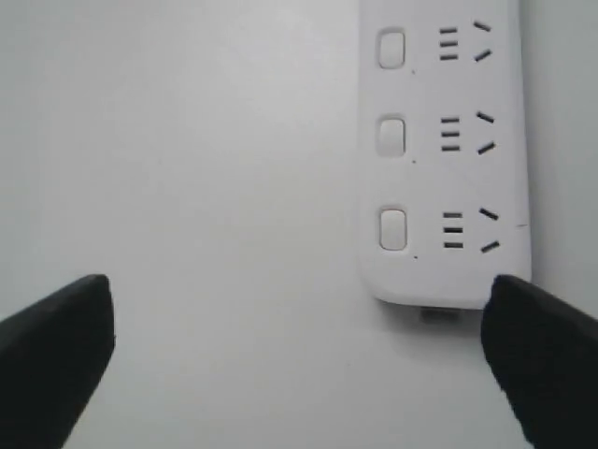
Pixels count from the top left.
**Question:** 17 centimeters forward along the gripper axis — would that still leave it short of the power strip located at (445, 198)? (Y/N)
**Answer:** N.

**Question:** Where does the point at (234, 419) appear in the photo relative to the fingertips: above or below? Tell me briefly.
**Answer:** The point at (234, 419) appears below the fingertips in the photo.

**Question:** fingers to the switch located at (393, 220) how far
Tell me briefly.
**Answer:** Something like 9.8 centimeters.

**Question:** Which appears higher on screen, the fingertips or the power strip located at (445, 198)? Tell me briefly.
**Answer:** The power strip located at (445, 198) is higher in the photo.

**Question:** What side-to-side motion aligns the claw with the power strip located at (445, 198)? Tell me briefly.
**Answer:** Estimate: 6.2 centimeters right.

